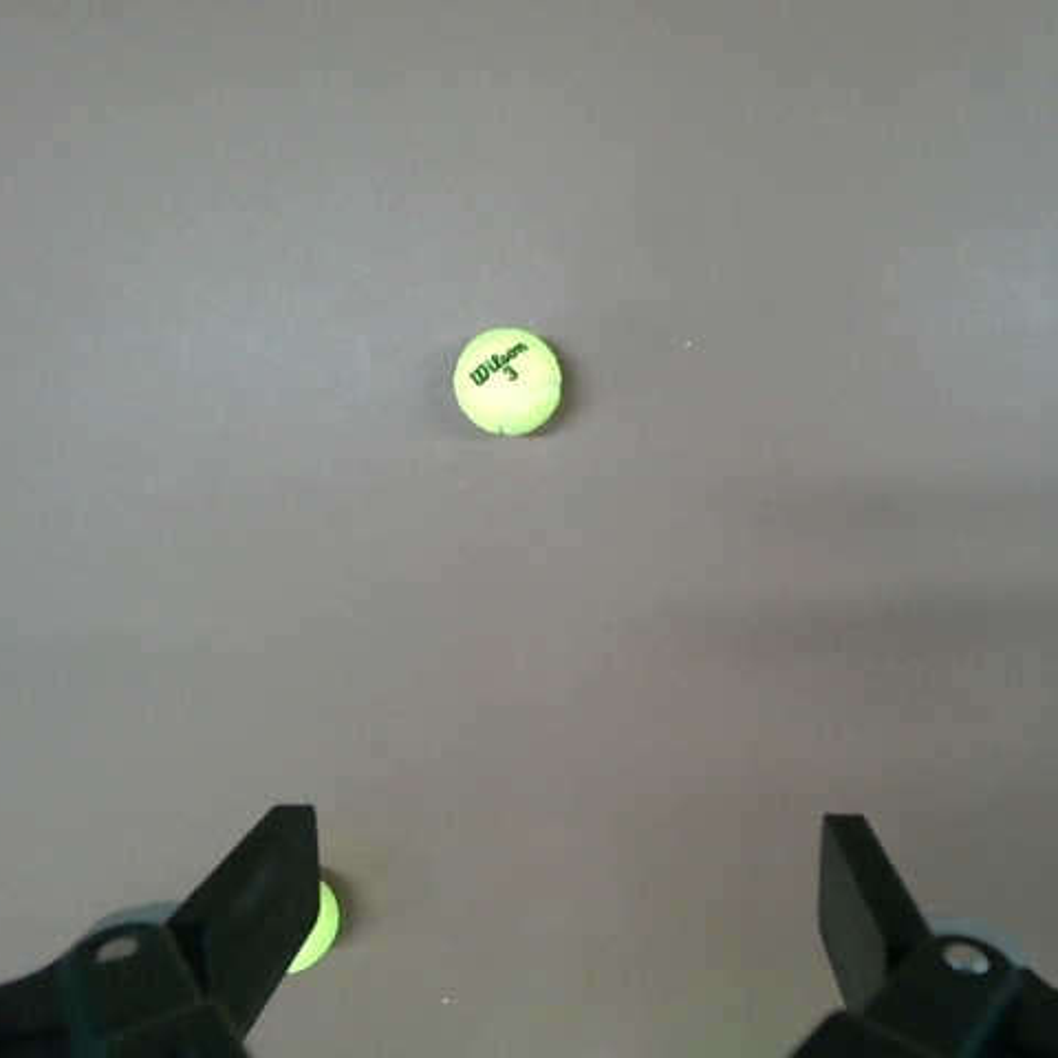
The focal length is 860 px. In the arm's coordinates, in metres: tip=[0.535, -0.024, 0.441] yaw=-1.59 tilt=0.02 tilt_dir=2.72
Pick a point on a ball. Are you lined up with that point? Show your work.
Ball: at (508, 369)
Where the gripper would land: (616, 557)
Offset right in the image ≈ -0.062 m
Offset up in the image ≈ 0.128 m
Image right, in the arm's axes = (cos(yaw), sin(yaw)) = (cos(-1.59), sin(-1.59)) = (-0.019, -1.000)
Image up, in the arm's axes = (-sin(yaw), cos(yaw)) = (1.000, -0.019)
Move = offset right × image right + offset up × image up = -0.062 × (-0.019, -1.000) + 0.128 × (1.000, -0.019) = (0.129, 0.060) m
Goal = tip + move = (0.535, -0.024) + (0.129, 0.060) = (0.664, 0.036) m
Length of the move = √(0.129² + 0.060²) = 0.142 m
Lined up (within 0.02 m)? 0.142 ≥ 0.02, so no
